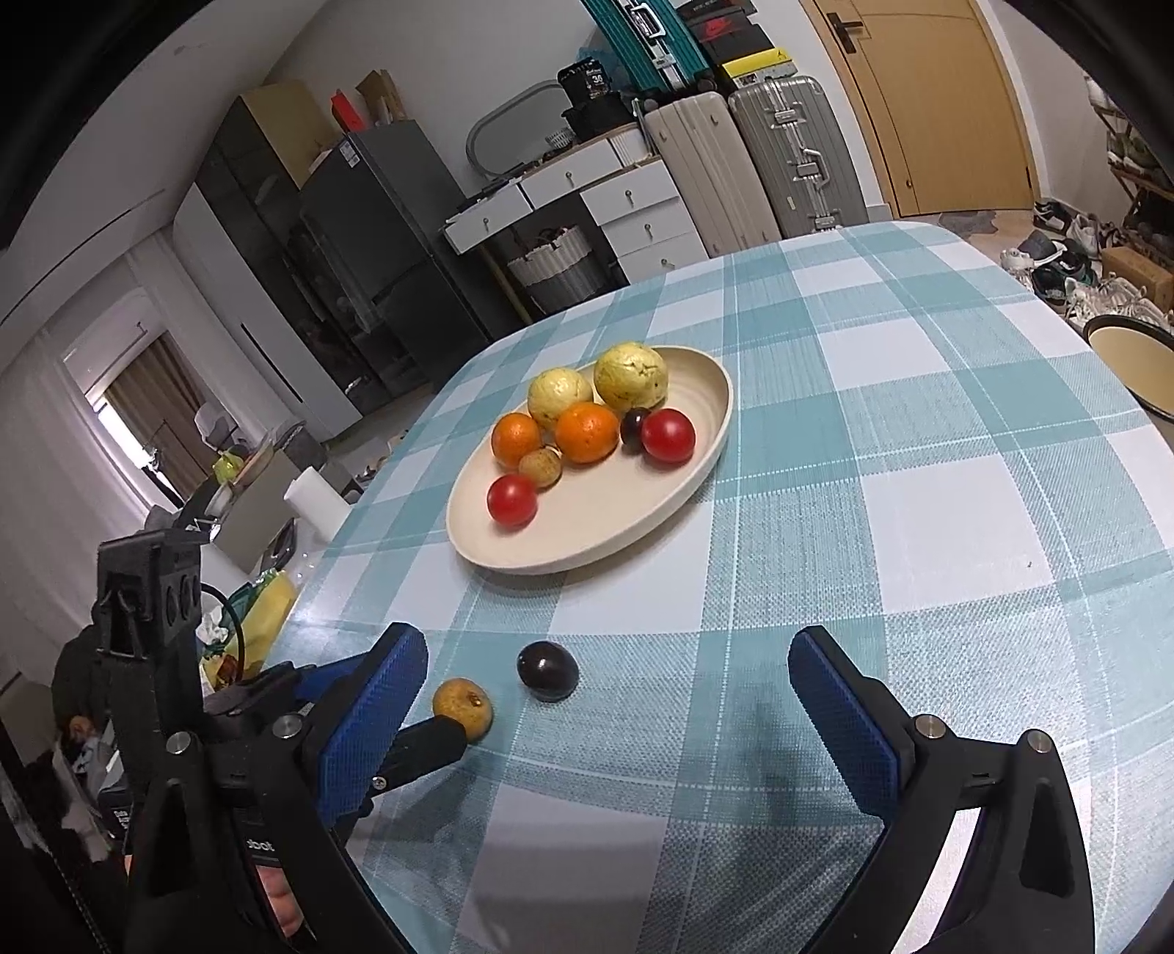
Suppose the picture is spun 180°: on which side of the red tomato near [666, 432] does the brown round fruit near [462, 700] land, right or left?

Right.

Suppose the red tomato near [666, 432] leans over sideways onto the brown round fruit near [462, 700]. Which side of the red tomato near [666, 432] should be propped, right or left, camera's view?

Left.

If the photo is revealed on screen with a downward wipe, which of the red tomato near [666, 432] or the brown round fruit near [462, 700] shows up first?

The red tomato.

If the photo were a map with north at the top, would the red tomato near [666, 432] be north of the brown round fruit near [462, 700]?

Yes.

